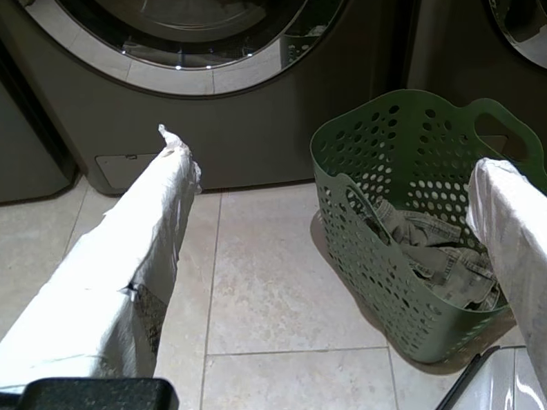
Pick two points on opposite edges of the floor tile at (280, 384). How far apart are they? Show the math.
True size ≈ 32.4 cm
Opposite edges: (205, 384), (391, 384)
Apparent size = 391 - 205 = 186 px
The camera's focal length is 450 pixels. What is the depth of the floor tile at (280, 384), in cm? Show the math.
Depth = focal length × true size / apparent size = 450 × 32.4 / 186 = 78.4 cm
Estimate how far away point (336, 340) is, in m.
0.814
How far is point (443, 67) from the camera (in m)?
0.809
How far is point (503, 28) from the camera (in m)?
0.730
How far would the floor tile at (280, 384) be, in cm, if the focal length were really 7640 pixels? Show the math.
Depth = focal length × true size / apparent size = 7640 × 32.4 / 186 = 1330.8 cm
